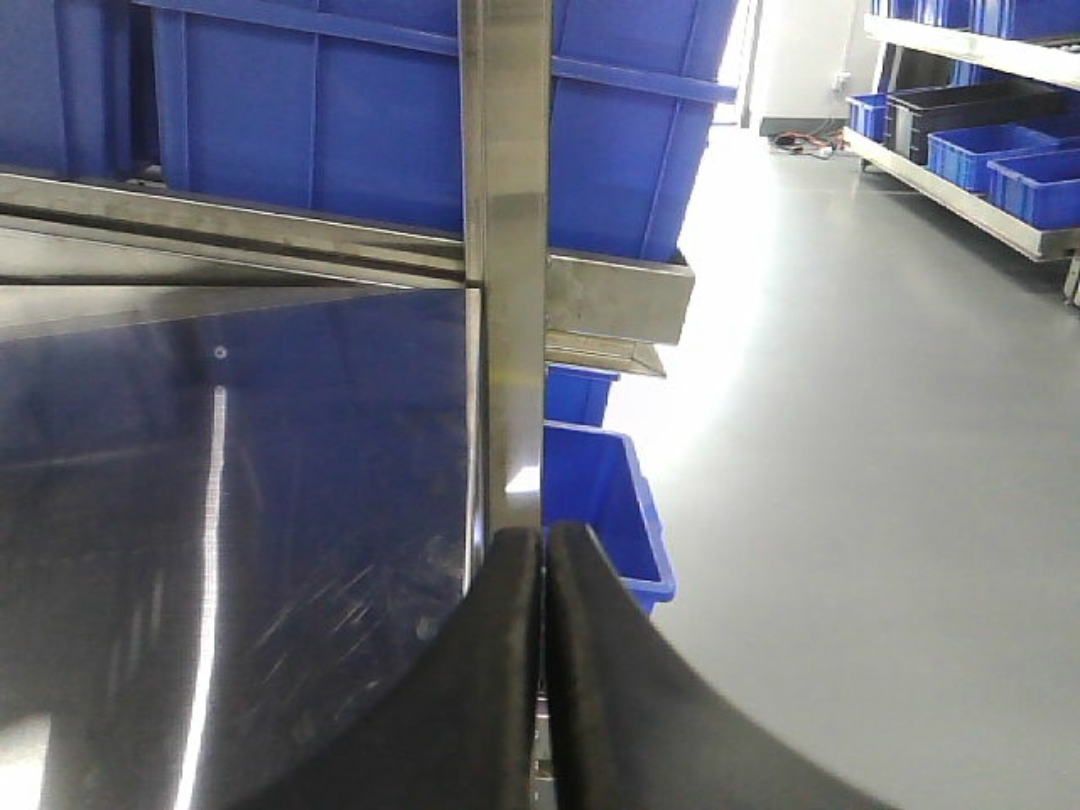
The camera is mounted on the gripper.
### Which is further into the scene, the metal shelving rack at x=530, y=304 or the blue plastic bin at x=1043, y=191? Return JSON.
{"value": "blue plastic bin"}

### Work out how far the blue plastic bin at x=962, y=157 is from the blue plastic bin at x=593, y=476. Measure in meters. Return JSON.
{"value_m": 2.74}

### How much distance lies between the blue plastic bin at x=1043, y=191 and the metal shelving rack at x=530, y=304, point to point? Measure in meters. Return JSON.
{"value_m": 2.76}

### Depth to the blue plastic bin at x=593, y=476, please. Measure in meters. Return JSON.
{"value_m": 1.27}

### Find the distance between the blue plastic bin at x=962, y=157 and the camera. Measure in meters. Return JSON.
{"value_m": 3.27}

